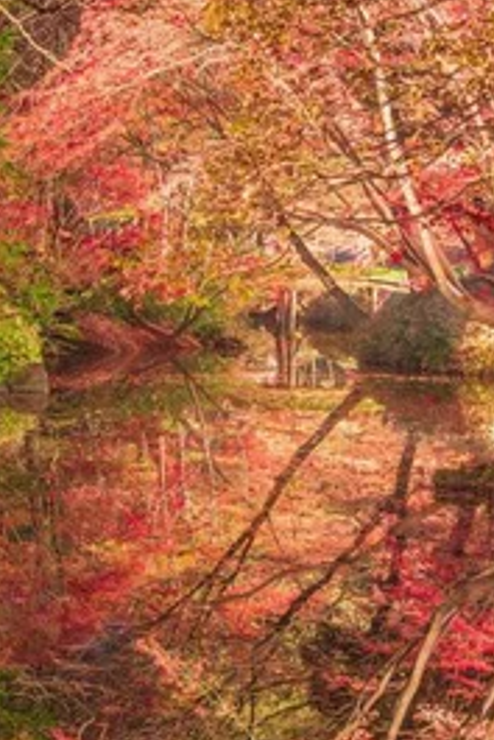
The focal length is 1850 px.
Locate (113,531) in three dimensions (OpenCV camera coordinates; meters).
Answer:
(-1.12, 1.35, 15.43)

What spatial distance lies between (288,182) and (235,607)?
4481 mm

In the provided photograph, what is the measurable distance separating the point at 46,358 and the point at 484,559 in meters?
18.5

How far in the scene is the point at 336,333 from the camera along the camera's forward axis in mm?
41302

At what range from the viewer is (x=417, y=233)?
1847 cm

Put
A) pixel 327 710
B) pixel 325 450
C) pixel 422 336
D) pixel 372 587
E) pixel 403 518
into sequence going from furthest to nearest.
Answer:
pixel 422 336, pixel 325 450, pixel 403 518, pixel 372 587, pixel 327 710

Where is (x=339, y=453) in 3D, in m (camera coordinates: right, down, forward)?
(1.04, 0.95, 20.98)

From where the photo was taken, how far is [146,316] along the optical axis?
35.5 meters

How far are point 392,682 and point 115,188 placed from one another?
16.5 metres

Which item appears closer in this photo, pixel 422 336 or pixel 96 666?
pixel 96 666

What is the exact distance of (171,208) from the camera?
2253 centimetres

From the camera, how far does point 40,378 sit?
27869mm

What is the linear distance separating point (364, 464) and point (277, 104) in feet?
17.9

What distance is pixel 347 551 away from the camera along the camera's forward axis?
14.4 meters

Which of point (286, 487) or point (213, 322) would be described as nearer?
point (286, 487)

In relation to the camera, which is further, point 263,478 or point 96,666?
point 263,478

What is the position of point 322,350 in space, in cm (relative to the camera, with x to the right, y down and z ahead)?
(153, -40, 3769)

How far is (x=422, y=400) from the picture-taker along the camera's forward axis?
89.9 ft

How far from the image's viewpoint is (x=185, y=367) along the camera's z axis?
107ft

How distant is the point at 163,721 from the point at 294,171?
7.20 m

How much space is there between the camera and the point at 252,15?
13091 mm

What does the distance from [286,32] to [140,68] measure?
6318mm

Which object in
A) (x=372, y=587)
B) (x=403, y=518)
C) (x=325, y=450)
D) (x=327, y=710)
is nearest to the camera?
(x=327, y=710)
